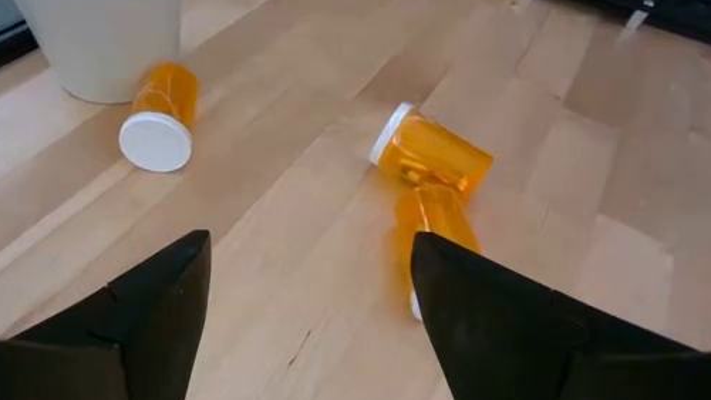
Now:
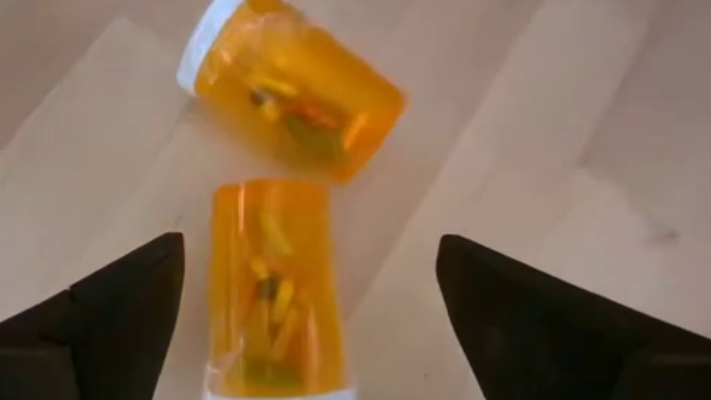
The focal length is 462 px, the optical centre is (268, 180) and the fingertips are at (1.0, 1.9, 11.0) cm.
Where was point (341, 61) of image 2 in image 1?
[454, 145]
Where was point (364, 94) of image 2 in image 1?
[470, 158]
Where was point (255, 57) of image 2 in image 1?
[410, 143]
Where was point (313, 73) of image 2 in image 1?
[441, 149]
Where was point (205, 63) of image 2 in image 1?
[385, 147]
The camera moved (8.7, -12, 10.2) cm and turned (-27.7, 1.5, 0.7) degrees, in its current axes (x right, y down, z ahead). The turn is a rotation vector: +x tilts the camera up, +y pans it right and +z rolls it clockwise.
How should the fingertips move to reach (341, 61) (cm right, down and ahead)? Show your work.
In image 1: (454, 145)
Lens distortion: small
With the camera's turn undone = (454, 145) rotated by (27.7, -1.5, -0.7) degrees = (469, -110)
Disparity in y = -110 - 61 = -171 px
Pixels from centre = -110 - 180 = -290 px
Depth = (focal length * move down - pixels from centre * move ahead) / disparity = (462 * (-12) - (-290) * 10.2) / (-171) = (-5544 - (-2958)) / (-171) = -2586 / (-171) = 15.1 cm
Right of the camera = (x - centre x) * depth / focal length = (341 - 268) * 15.1 / 462 = 2.4 cm
Down from the camera = (y - centre y) * depth / focal length = (61 - 180) * 15.1 / 462 = -3.9 cm
Offset = (right, down, depth) - fingertips = (2.4, -3.9, 15.1) - (1.0, 1.9, 11.0) = (1.4, -5.8, 4.1) cm
If I closed now, would that point be between the fingertips? no
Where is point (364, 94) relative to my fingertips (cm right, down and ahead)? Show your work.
In image 1: (470, 158)
Lens distortion: small
With the camera's turn undone = (470, 158) rotated by (27.7, -1.5, -0.7) degrees = (484, -92)
Disparity in y = -92 - 94 = -186 px
Pixels from centre = -92 - 180 = -272 px
Depth = (focal length * move down - pixels from centre * move ahead) / disparity = (462 * (-12) - (-272) * 10.2) / (-186) = (-5544 - (-2774.4)) / (-186) = -2769.6 / (-186) = 14.9 cm
Right of the camera = (x - centre x) * depth / focal length = (364 - 268) * 14.9 / 462 = 3.1 cm
Down from the camera = (y - centre y) * depth / focal length = (94 - 180) * 14.9 / 462 = -2.8 cm
Offset = (right, down, depth) - fingertips = (3.1, -2.8, 14.9) - (1.0, 1.9, 11.0) = (2.1, -4.7, 3.9) cm
If I closed now, would that point be between the fingertips? no
